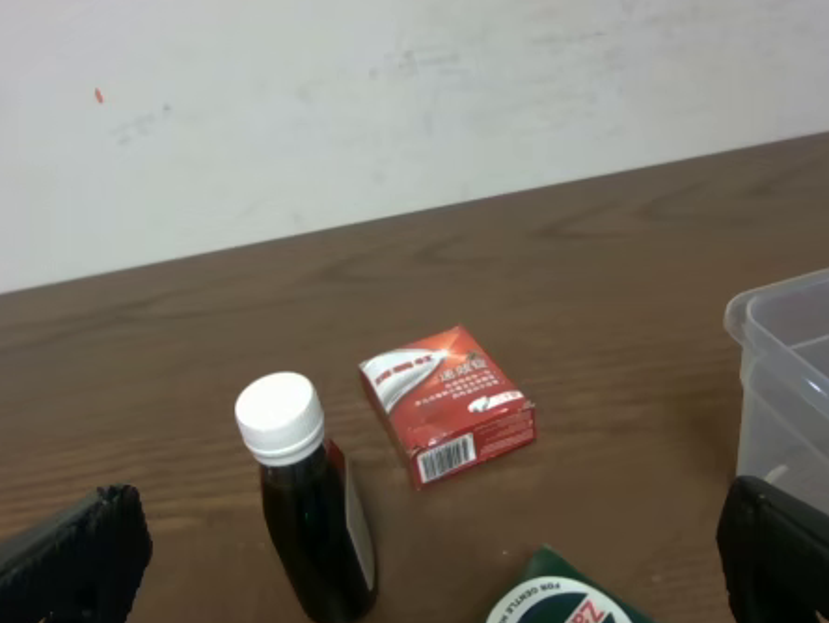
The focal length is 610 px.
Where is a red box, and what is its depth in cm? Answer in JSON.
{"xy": [457, 411], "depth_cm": 31.5}
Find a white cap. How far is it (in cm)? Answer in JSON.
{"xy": [278, 409], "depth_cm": 22.0}
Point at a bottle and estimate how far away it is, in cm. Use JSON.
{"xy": [321, 536], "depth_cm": 23.4}
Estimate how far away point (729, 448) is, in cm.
30.7
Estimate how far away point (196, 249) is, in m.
0.61
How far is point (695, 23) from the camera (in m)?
0.56
